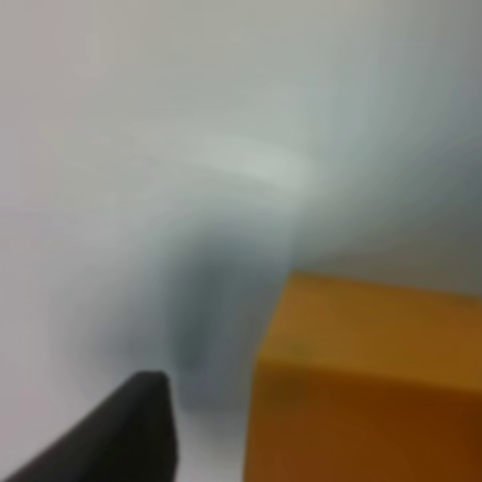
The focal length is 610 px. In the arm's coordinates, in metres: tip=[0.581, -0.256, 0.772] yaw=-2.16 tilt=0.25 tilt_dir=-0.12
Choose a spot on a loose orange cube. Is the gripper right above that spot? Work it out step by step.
Loose orange cube: pixel (387, 386)
Where the gripper would land: (336, 394)
Offset right in the picture: about 0.009 m
Offset up in the picture: about 0.013 m
Picture right, in the arm's axes = (cos(yaw), sin(yaw)) = (cos(-2.16), sin(-2.16)) = (-0.556, -0.831)
Picture up, in the arm's axes = (-sin(yaw), cos(yaw)) = (0.831, -0.556)
Move = offset right * picture right + offset up * picture up = 0.009 * (-0.556, -0.831) + 0.013 * (0.831, -0.556) = (0.006, -0.015) m
Target = tip + move = (0.581, -0.256) + (0.006, -0.015) = (0.587, -0.271) m
Length of the move = sqrt(0.006^2 + (-0.015)^2) = 0.016 m
Lined up (within 0.02 m)? 0.016 < 0.02, so yes
